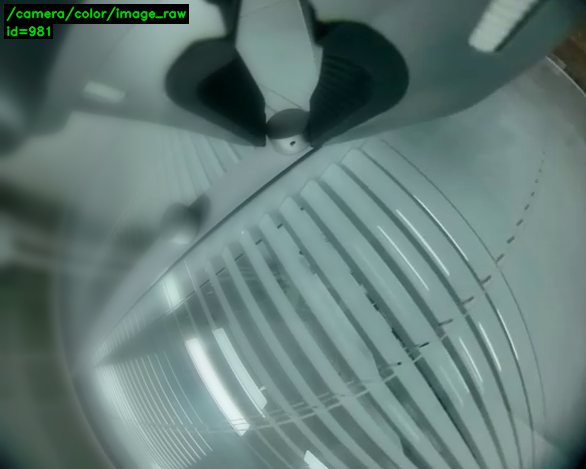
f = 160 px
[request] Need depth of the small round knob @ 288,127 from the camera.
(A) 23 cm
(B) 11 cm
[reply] B
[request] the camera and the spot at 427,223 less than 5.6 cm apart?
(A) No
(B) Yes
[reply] A
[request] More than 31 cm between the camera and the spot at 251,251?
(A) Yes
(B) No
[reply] B
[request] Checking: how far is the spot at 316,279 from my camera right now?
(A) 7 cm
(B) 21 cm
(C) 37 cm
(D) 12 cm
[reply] D
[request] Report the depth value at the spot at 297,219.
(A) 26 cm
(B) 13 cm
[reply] B
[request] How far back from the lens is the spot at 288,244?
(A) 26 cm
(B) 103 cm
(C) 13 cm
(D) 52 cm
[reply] C
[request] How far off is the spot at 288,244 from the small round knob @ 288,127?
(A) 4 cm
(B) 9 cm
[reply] B
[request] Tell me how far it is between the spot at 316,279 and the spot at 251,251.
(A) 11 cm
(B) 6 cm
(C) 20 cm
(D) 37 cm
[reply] B
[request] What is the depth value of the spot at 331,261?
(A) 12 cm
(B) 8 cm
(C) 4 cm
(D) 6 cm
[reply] A
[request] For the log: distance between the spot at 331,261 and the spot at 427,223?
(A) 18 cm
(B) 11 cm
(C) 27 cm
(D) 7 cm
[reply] D
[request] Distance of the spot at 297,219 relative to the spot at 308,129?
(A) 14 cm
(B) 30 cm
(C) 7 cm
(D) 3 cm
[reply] C
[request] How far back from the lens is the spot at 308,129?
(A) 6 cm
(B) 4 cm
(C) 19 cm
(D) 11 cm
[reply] D
